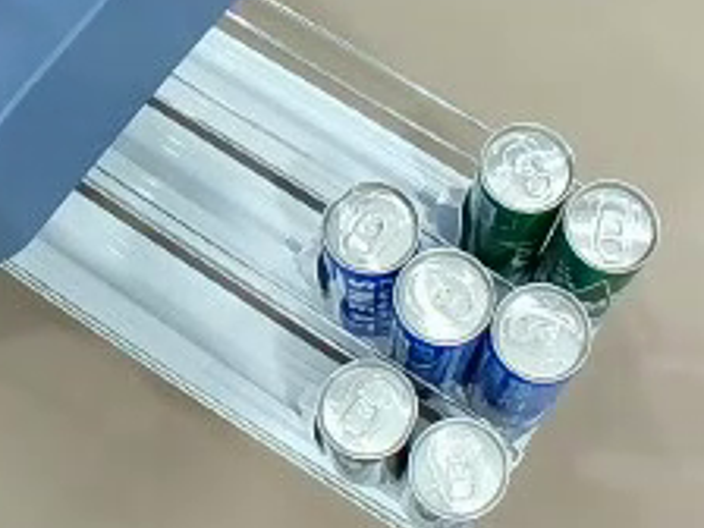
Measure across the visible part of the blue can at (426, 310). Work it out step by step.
Real span ~ 4.7 cm
Edge pixels: (394, 298), (482, 332)
Span in pixels = sqrt((482 - 394)**2 + (332 - 298)**2) = 94 px
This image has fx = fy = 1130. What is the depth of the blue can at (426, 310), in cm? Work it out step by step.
Distance from the camera = focal length * real span / span in pixels = 1130 * 4.7 / 94 = 56.5 cm
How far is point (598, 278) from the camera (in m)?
0.582
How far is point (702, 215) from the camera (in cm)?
72.6
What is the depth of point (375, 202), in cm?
58.4
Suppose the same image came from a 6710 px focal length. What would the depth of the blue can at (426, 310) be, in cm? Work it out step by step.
Distance from the camera = focal length * real span / span in pixels = 6710 * 4.7 / 94 = 335.5 cm
